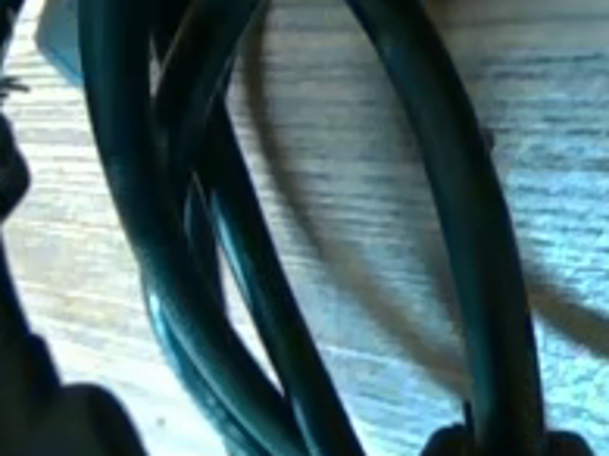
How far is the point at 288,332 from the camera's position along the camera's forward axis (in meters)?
0.122

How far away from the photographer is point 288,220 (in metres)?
0.150

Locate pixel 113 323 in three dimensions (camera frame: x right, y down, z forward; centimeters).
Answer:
(-3.5, 1.7, 20.8)

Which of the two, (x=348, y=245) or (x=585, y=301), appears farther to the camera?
(x=348, y=245)

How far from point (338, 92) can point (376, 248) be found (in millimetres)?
22

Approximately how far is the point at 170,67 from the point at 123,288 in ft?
0.320

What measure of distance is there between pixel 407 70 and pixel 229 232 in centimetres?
3.7

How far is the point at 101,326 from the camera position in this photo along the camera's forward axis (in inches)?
8.40

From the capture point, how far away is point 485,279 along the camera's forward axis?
91 millimetres

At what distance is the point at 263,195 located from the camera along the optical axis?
152 millimetres

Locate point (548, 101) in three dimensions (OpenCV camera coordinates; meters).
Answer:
(0.026, -0.013, 0.105)

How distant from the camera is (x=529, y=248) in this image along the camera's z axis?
4.60 inches

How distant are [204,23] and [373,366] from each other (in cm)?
6.7

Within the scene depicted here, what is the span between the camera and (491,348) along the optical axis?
91mm

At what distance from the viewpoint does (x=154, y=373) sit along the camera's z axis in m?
0.205

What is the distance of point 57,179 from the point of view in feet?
0.651

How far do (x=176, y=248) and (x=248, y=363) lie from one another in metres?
0.018

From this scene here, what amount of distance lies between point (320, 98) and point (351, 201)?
0.015m

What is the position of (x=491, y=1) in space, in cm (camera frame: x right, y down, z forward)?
(2.0, -2.4, 10.4)

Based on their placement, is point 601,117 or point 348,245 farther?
point 348,245
